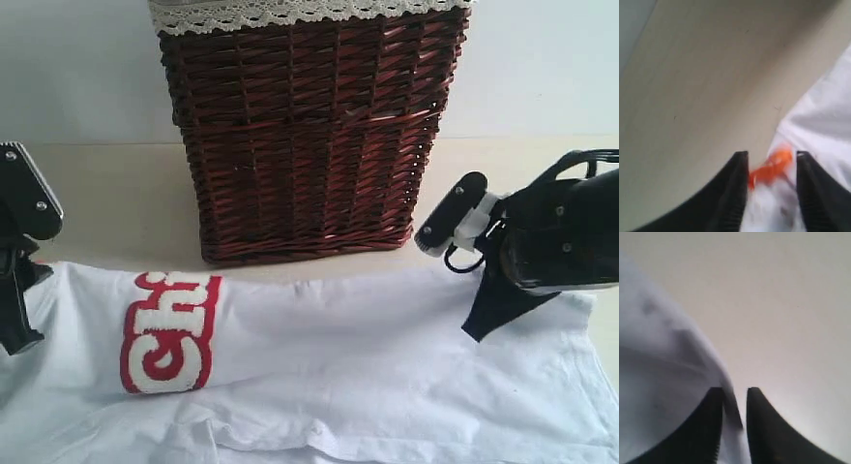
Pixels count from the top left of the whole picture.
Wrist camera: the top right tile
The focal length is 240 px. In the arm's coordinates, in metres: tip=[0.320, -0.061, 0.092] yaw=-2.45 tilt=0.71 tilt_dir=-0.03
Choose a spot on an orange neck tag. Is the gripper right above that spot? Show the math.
Orange neck tag: at (771, 169)
Where the gripper would land: (841, 149)
Error right in the image ≈ -0.076 m
Error up in the image ≈ -0.026 m
Image right, in the arm's axes = (cos(yaw), sin(yaw)) = (cos(-2.45), sin(-2.45)) = (-0.770, -0.638)
Image up, in the arm's axes = (-sin(yaw), cos(yaw)) = (0.638, -0.770)
Move = error right × image right + error up × image up = -0.076 × (-0.770, -0.638) + (-0.026) × (0.638, -0.770) = (0.042, 0.069) m
New position = tip + move = (0.320, -0.061) + (0.042, 0.069) = (0.362, 0.008) m
Length of the move = √(0.042² + 0.069²) = 0.081 m
Lined up (within 0.02 m)? 0.081 ≥ 0.02, so no
